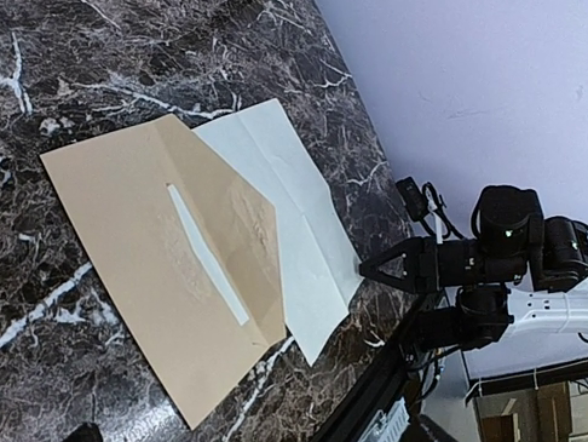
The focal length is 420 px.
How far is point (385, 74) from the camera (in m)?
0.761
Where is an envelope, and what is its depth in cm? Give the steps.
Location: (177, 234)
Endpoints: (125, 130), (253, 365)
Size in pixels = √((253 − 125)² + (365 − 130)²) = 268 px
Physical size ≈ 21.7 cm
Distance from the camera = focal length × physical size / size in pixels = 420 × 21.7 / 268 = 34.0 cm
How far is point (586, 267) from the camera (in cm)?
35.7
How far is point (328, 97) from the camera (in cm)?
61.4
